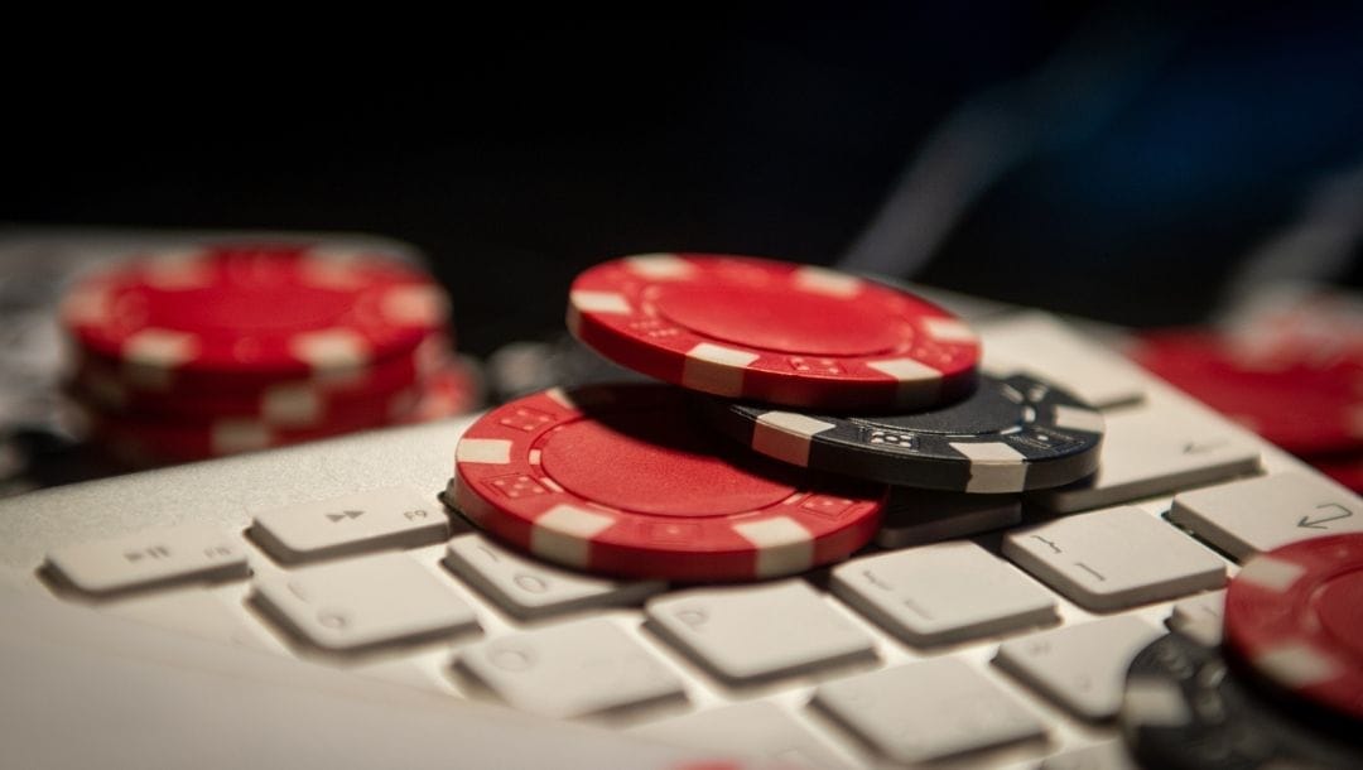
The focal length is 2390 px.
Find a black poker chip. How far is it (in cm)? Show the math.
Location: (938, 439)
Endpoints: (712, 423), (1102, 439)
Size in the image = √((1102 - 712)² + (439 - 423)²) = 390 px
Actual size ≈ 3.6 cm
Distance = focal length · actual size / size in the image = 2390 · 3.6 / 390 = 22.1 cm
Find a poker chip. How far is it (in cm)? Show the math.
Location: (649, 491)
Endpoints: (457, 455), (873, 532)
Size in the image = √((873 - 457)² + (532 - 455)²) = 423 px
Actual size ≈ 3.8 cm
Distance = focal length · actual size / size in the image = 2390 · 3.8 / 423 = 21.5 cm
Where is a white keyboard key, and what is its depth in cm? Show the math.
Location: (943, 593)
Endpoints: (832, 585), (1053, 604)
Size in the image = √((1053 - 832)² + (604 - 585)²) = 222 px
Actual size ≈ 1.9 cm
Distance = focal length · actual size / size in the image = 2390 · 1.9 / 222 = 20.5 cm
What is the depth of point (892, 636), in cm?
20.1
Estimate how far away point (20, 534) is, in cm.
20.7
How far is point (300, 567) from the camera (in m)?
0.205
